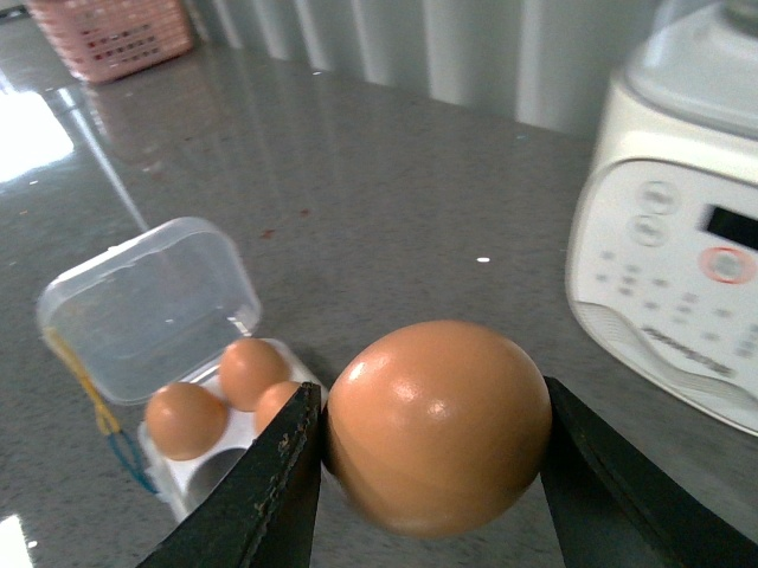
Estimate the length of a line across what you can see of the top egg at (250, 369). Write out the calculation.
Actual span ≈ 4.0 cm
Opposite edges: (225, 394), (274, 347)
Span in the image = √((274 − 225)² + (394 − 347)²) = 68 px
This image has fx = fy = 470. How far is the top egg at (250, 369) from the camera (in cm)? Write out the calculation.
Distance from the camera = focal length × actual span / span in the image = 470 × 4.0 / 68 = 27.6 cm
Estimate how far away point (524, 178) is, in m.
0.501
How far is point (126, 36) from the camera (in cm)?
95.4
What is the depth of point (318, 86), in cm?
82.3
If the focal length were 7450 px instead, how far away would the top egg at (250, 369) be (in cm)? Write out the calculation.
Distance from the camera = focal length × actual span / span in the image = 7450 × 4.0 / 68 = 438.2 cm
